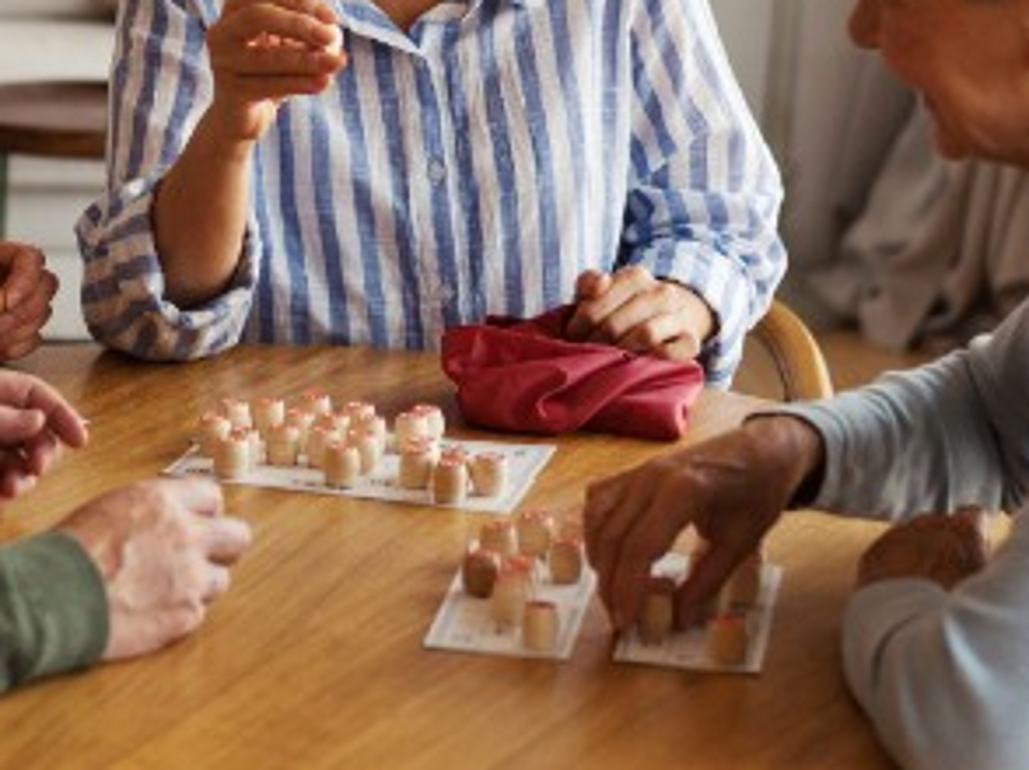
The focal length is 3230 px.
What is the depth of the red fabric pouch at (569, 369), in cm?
236.1
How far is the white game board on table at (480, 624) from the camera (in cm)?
195.0
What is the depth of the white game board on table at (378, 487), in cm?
224.0
